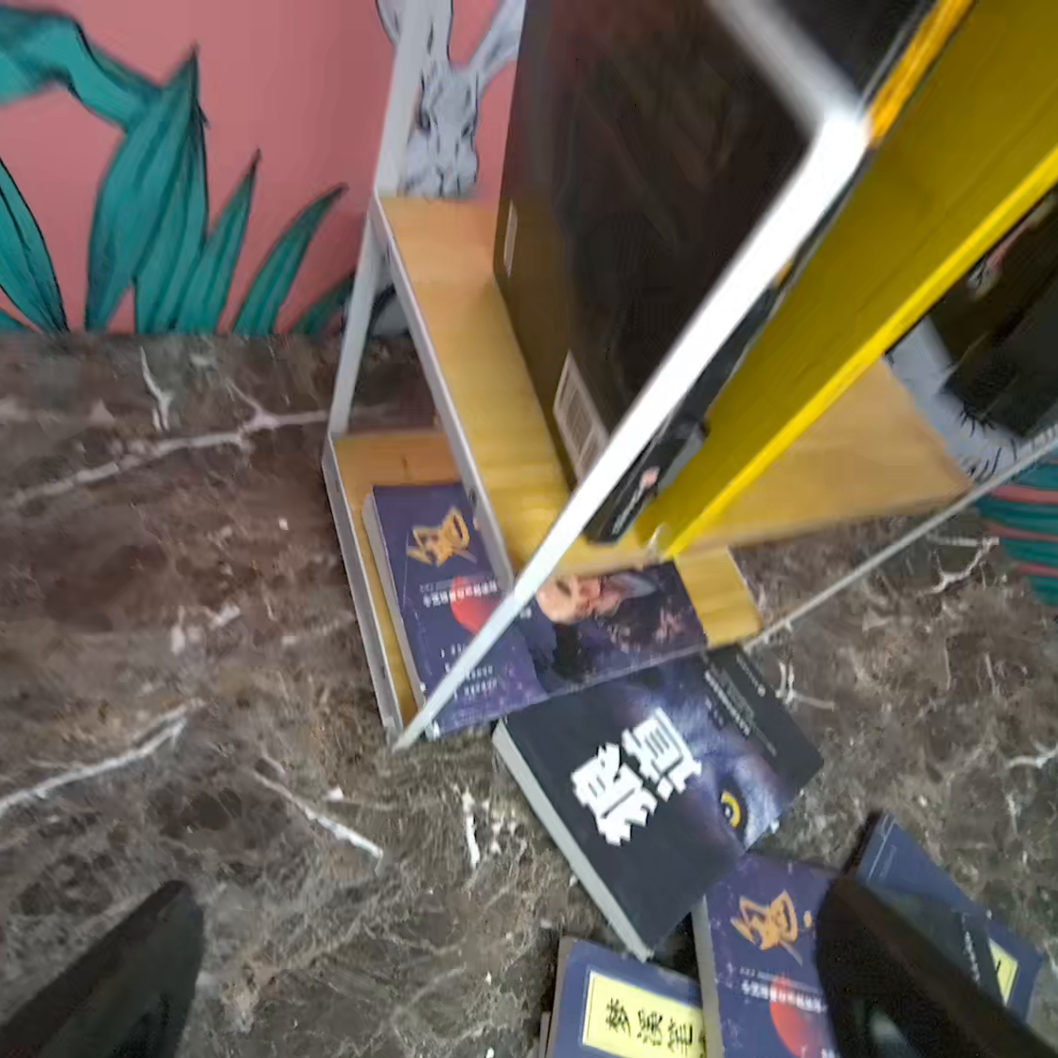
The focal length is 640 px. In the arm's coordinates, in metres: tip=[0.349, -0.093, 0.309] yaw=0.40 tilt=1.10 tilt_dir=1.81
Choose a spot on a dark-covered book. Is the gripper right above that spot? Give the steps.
Dark-covered book: pixel (663, 763)
Spot straight below the gripper: (324, 995)
Gap right in the picture ≈ 0.203 m
Gap up in the picture ≈ 0.121 m
Picture right, in the arm's axes = (cos(yaw), sin(yaw)) = (cos(0.40), sin(0.40)) = (0.921, 0.389)
Picture up, in the arm's axes = (-sin(yaw), cos(yaw)) = (-0.389, 0.921)
Move = gap right × picture right + gap up × picture up = 0.203 × (0.921, 0.389) + 0.121 × (-0.389, 0.921) = (0.140, 0.190) m
New position = tip + move = (0.349, -0.093) + (0.140, 0.190) = (0.489, 0.097) m
Length of the move = √(0.140² + 0.190²) = 0.236 m
Lined up (within 0.02 m)? 0.236 ≥ 0.02, so no
